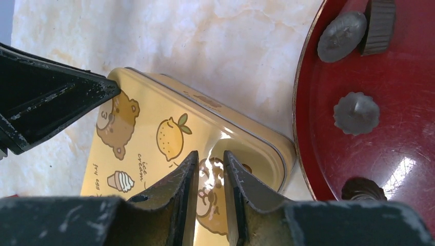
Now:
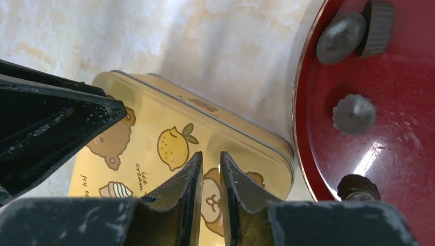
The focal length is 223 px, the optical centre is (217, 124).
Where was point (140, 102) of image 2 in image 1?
[145, 96]
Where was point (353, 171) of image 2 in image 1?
[358, 173]
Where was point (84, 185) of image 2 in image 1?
[95, 173]
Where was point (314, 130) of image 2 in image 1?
[317, 130]
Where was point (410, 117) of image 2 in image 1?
[418, 117]
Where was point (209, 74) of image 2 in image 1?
[216, 75]
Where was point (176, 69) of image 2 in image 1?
[185, 70]
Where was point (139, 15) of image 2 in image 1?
[155, 21]
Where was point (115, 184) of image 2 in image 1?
[120, 173]
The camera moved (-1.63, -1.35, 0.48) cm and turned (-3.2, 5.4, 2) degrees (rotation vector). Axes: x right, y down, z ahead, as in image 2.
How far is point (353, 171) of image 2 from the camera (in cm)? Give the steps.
Match in image 1: (358, 173)
Lens distortion: small
Corrected for the turn = (358, 173) rotated by (3.2, -5.4, -2) degrees = (330, 154)
Parallax in x = 330 - 353 = -23 px
Pixels from centre = 330 - 217 = 113 px
Depth = (focal length × move right - pixels from centre × move ahead) / parallax = (223 × (-1.63) - 113 × 0.48) / (-23) = (-363.49 - 54.24) / (-23) = -417.73 / (-23) = 18.2 cm
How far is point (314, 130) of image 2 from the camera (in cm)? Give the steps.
Match in image 1: (317, 130)
Lens distortion: small
Corrected for the turn = (317, 130) rotated by (3.2, -5.4, -2) degrees = (293, 115)
Parallax in x = 293 - 314 = -21 px
Pixels from centre = 293 - 217 = 76 px
Depth = (focal length × move right - pixels from centre × move ahead) / parallax = (223 × (-1.63) - 76 × 0.48) / (-21) = (-363.49 - 36.48) / (-21) = -399.97 / (-21) = 19.0 cm
